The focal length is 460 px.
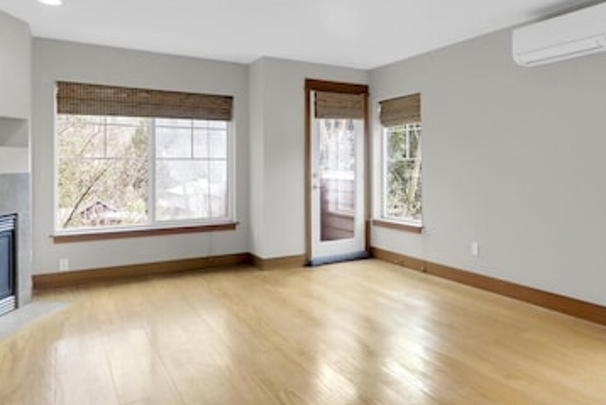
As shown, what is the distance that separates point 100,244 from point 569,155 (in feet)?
14.7

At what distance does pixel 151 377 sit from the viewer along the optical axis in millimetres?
2858

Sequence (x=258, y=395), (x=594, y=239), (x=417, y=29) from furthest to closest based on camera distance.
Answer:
(x=417, y=29)
(x=594, y=239)
(x=258, y=395)

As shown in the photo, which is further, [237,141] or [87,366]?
[237,141]

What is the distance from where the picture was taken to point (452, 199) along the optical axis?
15.4 feet

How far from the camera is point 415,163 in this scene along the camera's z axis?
5333 mm

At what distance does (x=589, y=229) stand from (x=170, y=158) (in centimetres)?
419

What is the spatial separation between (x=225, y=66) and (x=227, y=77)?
12cm

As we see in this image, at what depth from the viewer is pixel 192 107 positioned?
5281 millimetres

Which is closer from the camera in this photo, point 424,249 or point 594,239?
point 594,239

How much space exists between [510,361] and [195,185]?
3.83 metres

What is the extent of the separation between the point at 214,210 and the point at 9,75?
2.48 meters

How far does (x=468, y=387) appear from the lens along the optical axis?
8.49 feet

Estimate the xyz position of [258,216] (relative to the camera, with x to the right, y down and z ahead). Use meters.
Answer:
(-0.49, 0.13, 5.46)

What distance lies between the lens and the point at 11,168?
4107mm

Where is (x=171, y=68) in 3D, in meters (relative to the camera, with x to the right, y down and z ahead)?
(-1.43, -1.50, 5.14)

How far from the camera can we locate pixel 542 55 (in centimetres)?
339

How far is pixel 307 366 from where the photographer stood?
9.55ft

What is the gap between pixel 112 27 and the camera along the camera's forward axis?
4.16m

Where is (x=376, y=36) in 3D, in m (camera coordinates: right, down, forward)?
(0.72, -1.60, 4.26)

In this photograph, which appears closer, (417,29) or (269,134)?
(417,29)

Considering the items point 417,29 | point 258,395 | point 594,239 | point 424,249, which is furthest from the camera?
point 424,249

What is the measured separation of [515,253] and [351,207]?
2.31 meters
